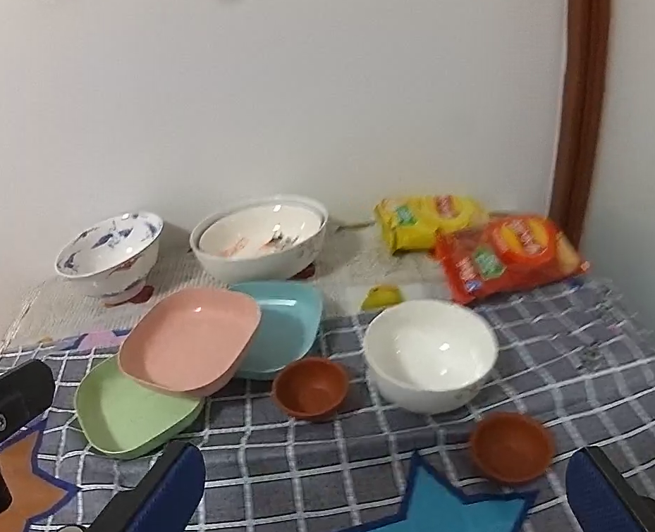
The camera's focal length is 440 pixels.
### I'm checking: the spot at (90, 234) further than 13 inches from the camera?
yes

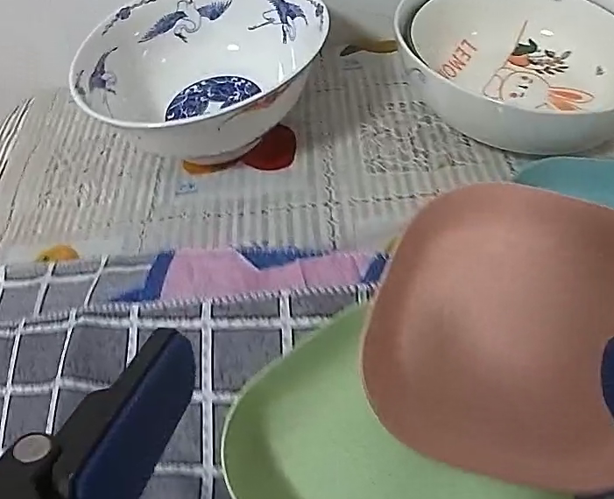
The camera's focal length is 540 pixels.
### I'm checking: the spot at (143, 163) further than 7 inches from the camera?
yes

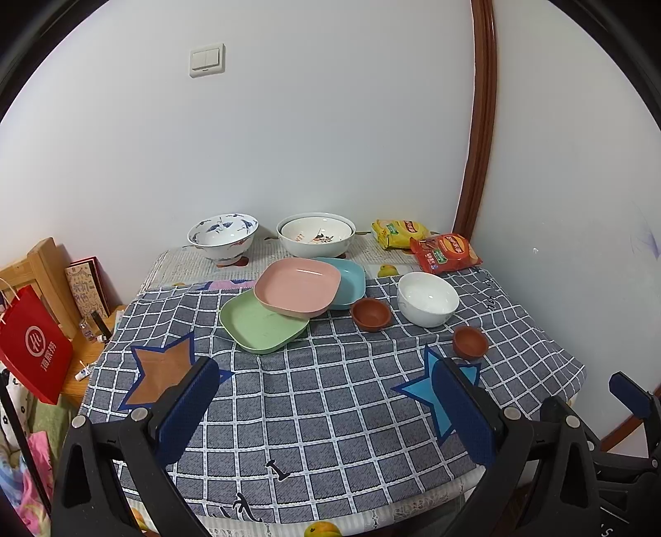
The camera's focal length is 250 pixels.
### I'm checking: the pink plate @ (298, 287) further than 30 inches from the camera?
no

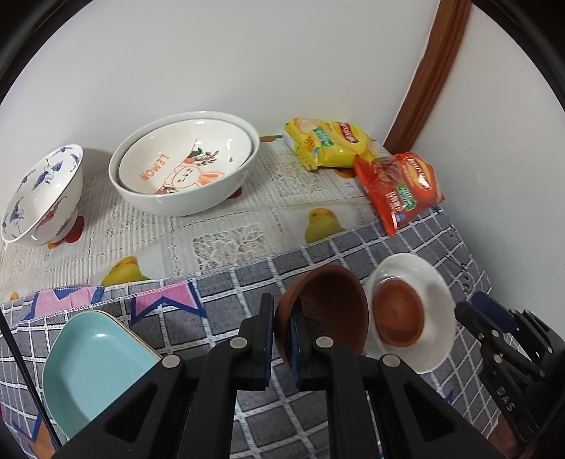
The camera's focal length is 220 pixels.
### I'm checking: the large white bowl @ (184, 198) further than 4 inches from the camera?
yes

